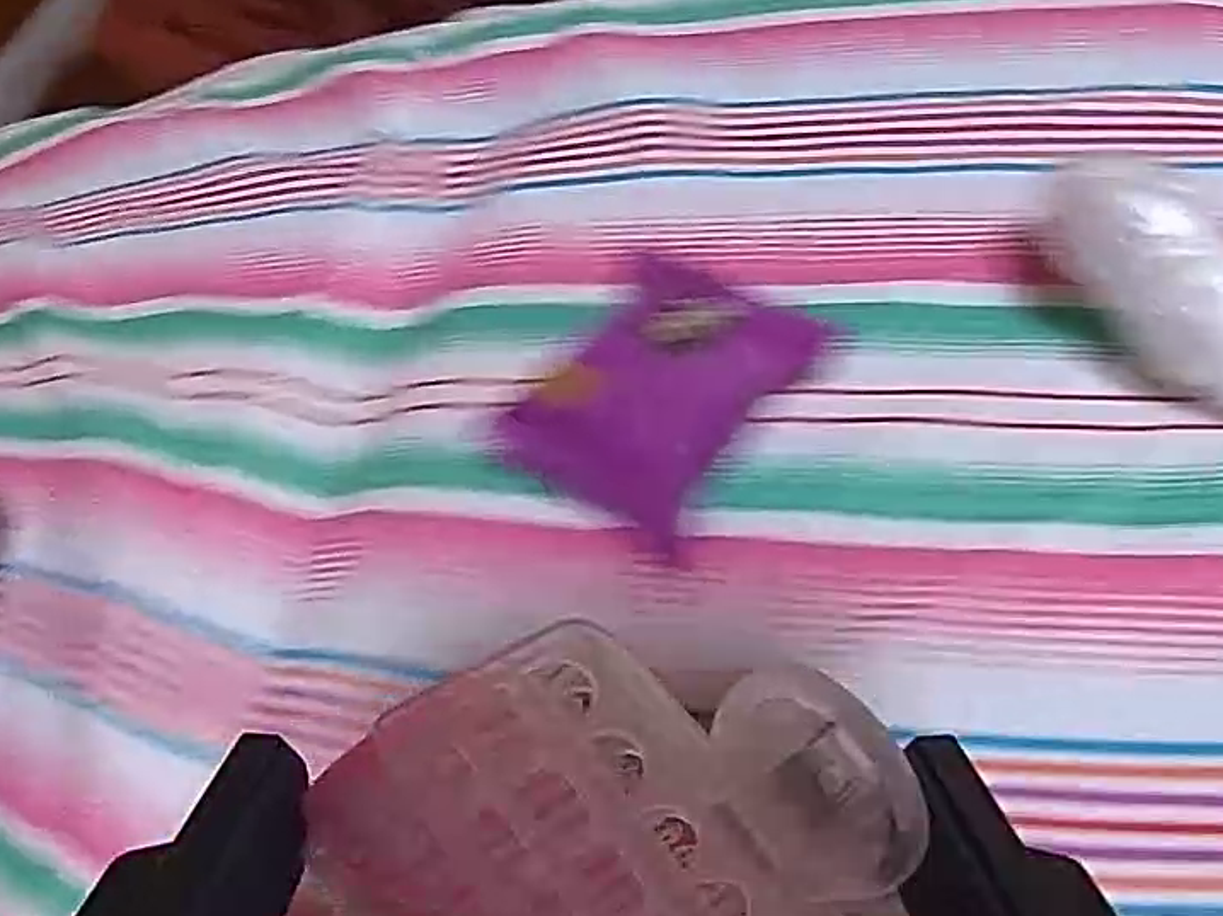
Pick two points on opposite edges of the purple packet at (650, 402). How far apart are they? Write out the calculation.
True size ~ 5.8 cm
Endpoints: (580, 502), (732, 287)
Size in pixels = sqrt((732 - 580)**2 + (502 - 287)**2) = 263 px
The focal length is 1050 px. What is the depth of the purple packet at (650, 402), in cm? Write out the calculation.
Distance = focal length * true size / size in pixels = 1050 * 5.8 / 263 = 23.2 cm
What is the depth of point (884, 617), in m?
0.20
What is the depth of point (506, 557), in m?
0.24
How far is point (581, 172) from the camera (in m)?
0.30
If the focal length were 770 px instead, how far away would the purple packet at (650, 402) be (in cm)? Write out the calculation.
Distance = focal length * true size / size in pixels = 770 * 5.8 / 263 = 17.0 cm
